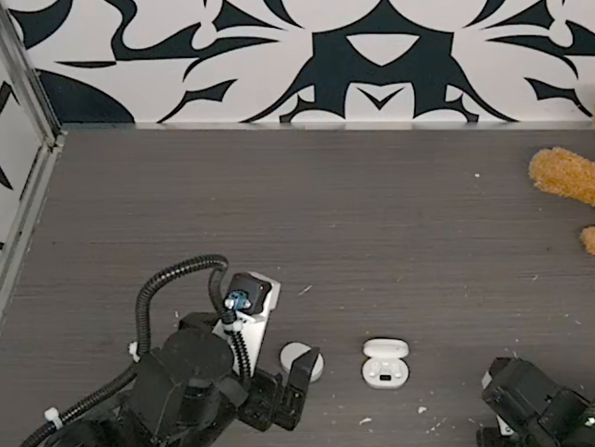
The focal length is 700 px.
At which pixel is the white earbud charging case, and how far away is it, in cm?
(385, 367), 93.8 cm
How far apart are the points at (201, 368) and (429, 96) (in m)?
0.824
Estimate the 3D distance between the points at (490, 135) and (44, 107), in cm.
79.4
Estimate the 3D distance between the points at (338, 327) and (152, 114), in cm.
54.8
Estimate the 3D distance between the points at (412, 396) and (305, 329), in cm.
18.2
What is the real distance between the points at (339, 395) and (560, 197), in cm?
47.8
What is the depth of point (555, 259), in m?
1.077
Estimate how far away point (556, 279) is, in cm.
105.1
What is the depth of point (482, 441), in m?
0.773
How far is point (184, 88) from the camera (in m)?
1.222
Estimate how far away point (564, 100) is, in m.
1.253
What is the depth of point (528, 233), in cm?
109.8
